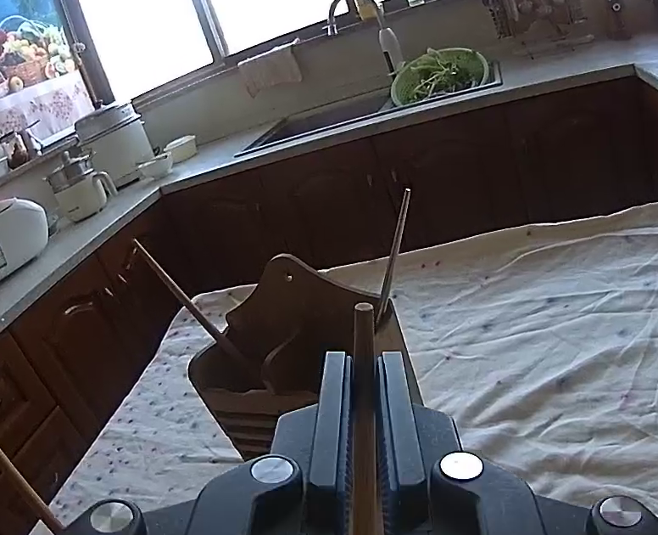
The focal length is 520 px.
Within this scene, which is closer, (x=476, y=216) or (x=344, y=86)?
(x=476, y=216)

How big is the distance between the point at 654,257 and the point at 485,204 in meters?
0.864

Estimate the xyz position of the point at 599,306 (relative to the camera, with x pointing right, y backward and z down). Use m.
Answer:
(0.264, -0.462, 0.042)

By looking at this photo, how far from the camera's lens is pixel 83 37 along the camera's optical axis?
84.17 inches

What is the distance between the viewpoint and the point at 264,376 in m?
0.343

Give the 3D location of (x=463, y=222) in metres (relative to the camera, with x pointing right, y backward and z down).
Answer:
(0.362, -1.374, -0.120)

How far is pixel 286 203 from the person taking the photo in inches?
58.63

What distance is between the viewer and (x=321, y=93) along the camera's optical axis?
183.0 cm

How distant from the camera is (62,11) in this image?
2.049m

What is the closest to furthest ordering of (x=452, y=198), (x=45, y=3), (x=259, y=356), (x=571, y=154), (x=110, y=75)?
(x=259, y=356), (x=571, y=154), (x=452, y=198), (x=45, y=3), (x=110, y=75)

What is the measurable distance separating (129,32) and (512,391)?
7.696 ft

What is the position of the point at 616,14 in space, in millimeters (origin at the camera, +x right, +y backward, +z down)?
(863, -1263, -753)

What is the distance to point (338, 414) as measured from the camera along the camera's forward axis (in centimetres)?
9.5

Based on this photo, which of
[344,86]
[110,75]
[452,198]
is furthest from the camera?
[110,75]

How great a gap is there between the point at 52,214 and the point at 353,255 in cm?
102.8

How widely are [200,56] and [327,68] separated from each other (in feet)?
2.221

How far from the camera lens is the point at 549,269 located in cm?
54.4

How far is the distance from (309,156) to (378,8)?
0.609 meters

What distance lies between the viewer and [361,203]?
4.683ft

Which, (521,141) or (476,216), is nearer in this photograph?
(521,141)

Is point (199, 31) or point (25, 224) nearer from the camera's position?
point (25, 224)

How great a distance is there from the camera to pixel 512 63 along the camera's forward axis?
1.399 meters

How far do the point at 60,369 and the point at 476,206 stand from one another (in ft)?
3.756
